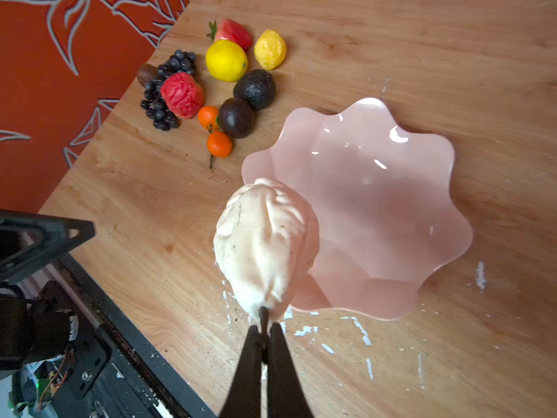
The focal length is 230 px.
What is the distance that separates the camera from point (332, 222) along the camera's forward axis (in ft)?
1.073

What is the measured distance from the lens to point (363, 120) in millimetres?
313

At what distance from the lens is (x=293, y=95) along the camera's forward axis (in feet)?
1.364

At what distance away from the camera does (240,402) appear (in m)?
0.060

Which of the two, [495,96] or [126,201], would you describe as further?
[126,201]

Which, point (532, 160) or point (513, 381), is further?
point (532, 160)

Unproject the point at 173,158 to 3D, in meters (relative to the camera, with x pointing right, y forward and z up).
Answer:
(-0.202, 0.437, 0.091)

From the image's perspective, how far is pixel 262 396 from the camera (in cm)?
29.9

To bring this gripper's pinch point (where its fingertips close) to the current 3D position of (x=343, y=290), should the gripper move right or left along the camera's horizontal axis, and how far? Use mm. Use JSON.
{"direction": "right", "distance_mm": 76}

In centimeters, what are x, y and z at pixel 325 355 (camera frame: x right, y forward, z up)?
(5.5, 28.8, -16.3)

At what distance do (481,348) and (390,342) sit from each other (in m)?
0.086

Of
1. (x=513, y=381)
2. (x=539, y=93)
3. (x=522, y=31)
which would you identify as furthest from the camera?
(x=522, y=31)

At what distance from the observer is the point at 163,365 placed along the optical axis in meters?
0.332

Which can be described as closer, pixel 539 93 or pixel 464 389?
pixel 464 389

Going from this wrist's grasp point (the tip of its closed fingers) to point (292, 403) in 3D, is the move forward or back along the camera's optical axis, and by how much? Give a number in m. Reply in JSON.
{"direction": "back", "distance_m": 0.035}

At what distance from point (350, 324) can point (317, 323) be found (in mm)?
39

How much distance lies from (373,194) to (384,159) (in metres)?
0.047

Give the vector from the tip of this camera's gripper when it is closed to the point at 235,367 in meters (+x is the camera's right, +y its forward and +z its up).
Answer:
(-0.050, 0.210, -0.144)

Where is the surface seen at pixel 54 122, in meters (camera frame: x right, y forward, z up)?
(-0.500, 0.487, 0.181)

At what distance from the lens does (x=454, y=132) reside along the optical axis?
0.332 m

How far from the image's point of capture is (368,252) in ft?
0.966

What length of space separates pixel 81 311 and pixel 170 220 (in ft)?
0.684

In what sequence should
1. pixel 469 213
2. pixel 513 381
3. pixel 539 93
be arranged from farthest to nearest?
pixel 539 93
pixel 469 213
pixel 513 381

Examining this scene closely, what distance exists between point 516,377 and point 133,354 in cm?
46.8

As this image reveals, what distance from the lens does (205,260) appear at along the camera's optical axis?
0.360 meters

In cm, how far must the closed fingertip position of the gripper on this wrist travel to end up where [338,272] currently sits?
20.5

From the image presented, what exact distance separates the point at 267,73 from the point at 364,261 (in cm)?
30.7
